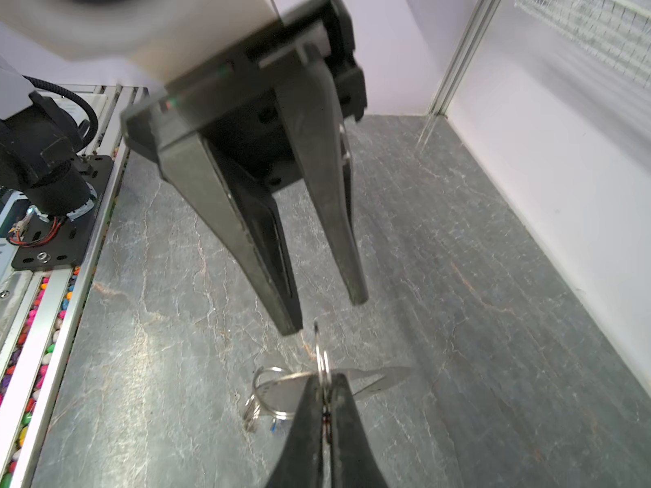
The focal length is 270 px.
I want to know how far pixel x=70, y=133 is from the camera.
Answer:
It's about 315 millimeters away.
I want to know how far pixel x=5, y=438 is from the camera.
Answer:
It's about 259 millimeters away.
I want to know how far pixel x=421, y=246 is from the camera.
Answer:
It's about 458 millimeters away.
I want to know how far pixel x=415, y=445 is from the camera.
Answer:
It's about 304 millimeters away.
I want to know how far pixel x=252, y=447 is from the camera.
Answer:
It's about 281 millimeters away.
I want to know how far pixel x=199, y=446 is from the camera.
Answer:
It's about 275 millimeters away.
